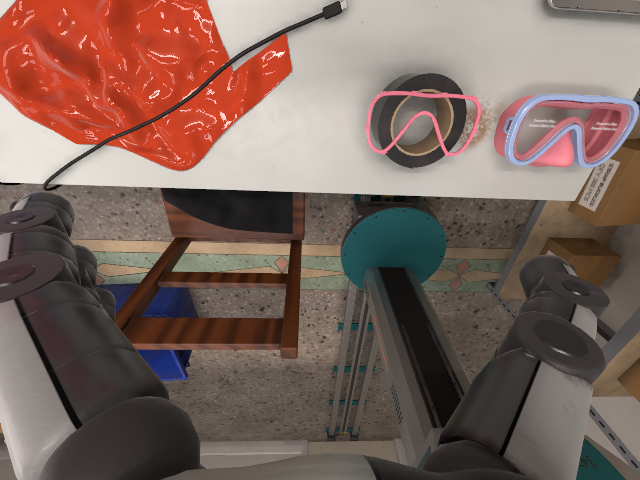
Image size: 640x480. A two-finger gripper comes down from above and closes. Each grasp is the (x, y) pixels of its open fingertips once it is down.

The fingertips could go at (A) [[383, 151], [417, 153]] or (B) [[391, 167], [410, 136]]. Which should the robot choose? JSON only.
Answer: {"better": "B", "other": "too_narrow"}

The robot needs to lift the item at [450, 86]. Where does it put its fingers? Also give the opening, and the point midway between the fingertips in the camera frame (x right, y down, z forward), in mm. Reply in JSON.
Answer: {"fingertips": [[412, 64], [415, 124]], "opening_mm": 72, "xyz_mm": [125, -192, 370]}

